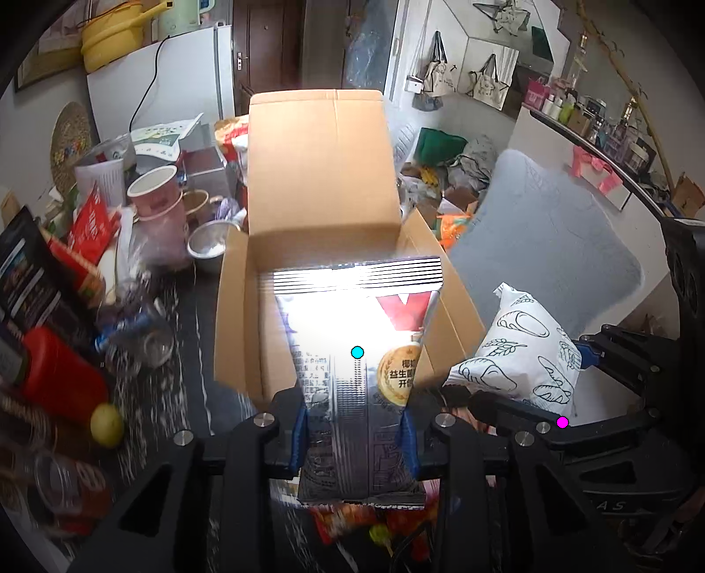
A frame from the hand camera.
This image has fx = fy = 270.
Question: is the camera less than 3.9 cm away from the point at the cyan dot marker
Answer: No.

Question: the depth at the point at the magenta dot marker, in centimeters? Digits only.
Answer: 8.3

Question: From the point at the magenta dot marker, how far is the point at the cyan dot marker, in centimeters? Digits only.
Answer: 9.9

